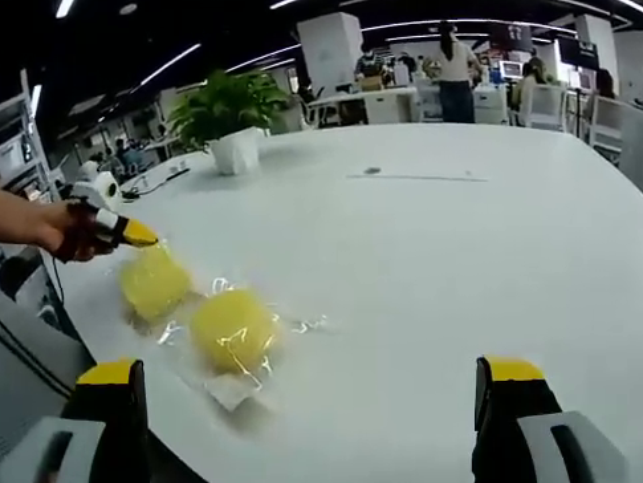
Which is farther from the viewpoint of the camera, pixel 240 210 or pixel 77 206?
pixel 240 210

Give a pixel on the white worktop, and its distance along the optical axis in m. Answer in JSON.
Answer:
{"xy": [455, 272], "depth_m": 0.288}

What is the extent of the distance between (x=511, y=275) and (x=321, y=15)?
241.79 inches

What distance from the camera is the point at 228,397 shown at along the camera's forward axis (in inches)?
7.85

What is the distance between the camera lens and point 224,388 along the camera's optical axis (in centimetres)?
21.1

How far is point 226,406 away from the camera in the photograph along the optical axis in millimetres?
188

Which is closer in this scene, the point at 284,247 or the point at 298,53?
the point at 284,247

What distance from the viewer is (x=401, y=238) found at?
1.202 feet

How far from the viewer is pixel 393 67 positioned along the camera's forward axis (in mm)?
4586

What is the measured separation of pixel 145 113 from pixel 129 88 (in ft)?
2.649

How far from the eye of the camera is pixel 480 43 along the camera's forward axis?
464.9 centimetres

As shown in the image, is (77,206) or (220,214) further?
(220,214)

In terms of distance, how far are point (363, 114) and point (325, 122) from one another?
829 millimetres

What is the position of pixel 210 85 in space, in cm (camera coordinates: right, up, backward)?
(-31.3, 44.5, -65.9)

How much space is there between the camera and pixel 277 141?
45.62 inches

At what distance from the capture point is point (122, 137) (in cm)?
502.8

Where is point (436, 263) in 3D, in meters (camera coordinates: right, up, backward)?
(0.135, -0.026, -0.308)

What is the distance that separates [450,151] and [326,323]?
1.915 ft
